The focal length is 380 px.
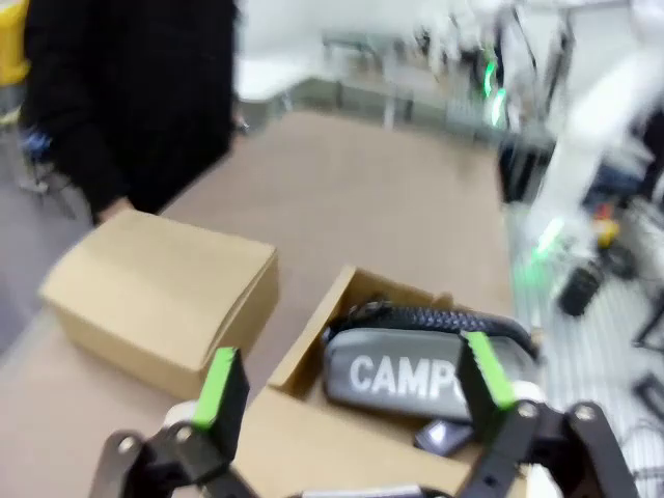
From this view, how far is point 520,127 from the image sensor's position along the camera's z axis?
1631mm

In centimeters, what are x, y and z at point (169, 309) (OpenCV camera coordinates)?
(-16.2, 5.5, 34.9)

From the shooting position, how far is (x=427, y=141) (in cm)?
95.0

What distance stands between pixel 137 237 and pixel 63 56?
0.32m

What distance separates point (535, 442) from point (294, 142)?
0.86m

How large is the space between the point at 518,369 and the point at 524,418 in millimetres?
263

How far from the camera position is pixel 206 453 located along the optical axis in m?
0.08

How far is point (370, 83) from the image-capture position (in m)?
1.75

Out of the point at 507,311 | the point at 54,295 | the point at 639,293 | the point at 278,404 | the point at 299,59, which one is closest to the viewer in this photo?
the point at 278,404

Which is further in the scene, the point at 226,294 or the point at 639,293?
the point at 639,293

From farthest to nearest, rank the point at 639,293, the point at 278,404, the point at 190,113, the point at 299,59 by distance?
the point at 299,59 > the point at 639,293 > the point at 190,113 > the point at 278,404

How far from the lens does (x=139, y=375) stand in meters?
0.37

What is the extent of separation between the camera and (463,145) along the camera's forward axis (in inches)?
37.42

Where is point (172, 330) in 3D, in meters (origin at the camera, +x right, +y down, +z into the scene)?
(-0.151, 0.072, 0.330)

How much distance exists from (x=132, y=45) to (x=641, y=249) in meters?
1.31

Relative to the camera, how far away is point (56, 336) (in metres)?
0.41

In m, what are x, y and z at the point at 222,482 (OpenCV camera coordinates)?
(-0.026, 0.054, 0.075)

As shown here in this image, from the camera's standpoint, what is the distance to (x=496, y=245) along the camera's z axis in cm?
62.8

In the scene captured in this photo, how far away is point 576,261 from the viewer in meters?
0.79

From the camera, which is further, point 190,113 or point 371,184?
point 371,184

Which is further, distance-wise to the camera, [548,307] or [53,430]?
[548,307]

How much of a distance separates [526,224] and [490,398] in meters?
0.90

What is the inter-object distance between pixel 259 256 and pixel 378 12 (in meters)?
3.29
